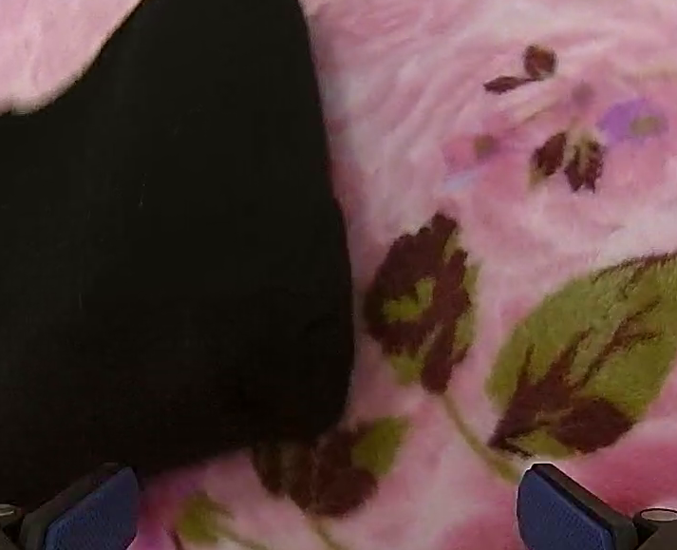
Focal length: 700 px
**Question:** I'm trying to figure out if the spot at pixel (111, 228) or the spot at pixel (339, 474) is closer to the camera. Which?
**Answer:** the spot at pixel (339, 474)

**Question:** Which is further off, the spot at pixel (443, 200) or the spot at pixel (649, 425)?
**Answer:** the spot at pixel (443, 200)

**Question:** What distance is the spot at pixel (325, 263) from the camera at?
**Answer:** about 22 centimetres

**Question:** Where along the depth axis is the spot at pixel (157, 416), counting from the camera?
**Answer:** about 22 centimetres

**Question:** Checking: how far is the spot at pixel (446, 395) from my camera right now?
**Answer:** about 20 centimetres

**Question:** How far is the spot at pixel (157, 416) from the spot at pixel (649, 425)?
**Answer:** about 15 centimetres

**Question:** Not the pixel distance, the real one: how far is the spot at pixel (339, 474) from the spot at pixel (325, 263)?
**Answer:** about 7 centimetres

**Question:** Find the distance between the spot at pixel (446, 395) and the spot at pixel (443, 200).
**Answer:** about 7 centimetres

